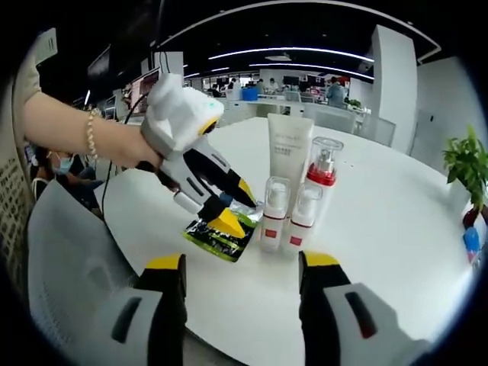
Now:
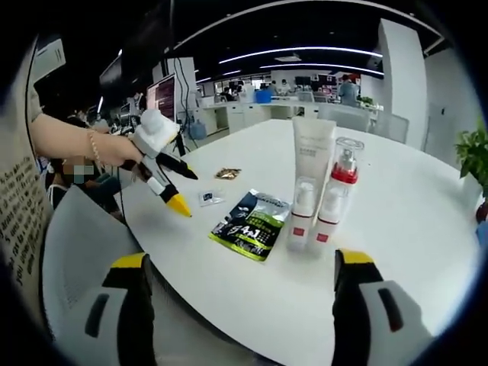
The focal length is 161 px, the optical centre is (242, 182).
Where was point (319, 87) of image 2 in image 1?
[307, 87]
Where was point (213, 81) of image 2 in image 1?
[201, 76]
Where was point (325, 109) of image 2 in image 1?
[311, 109]
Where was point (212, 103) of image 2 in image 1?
hidden
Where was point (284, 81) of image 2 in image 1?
[272, 80]
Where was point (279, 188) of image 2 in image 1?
[256, 187]
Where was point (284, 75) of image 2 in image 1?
[272, 74]
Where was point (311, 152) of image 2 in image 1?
[286, 151]
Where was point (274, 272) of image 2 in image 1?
[245, 274]
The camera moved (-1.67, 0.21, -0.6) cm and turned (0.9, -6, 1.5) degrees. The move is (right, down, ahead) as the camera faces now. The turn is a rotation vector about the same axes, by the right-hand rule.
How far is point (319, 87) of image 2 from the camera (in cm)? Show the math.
Match in image 1: (307, 87)
Lens distortion: too large to triangulate
Estimated depth ≈ 366.0 cm
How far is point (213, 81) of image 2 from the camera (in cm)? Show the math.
Match in image 1: (201, 76)
Lens distortion: too large to triangulate
Estimated depth ≈ 508.7 cm
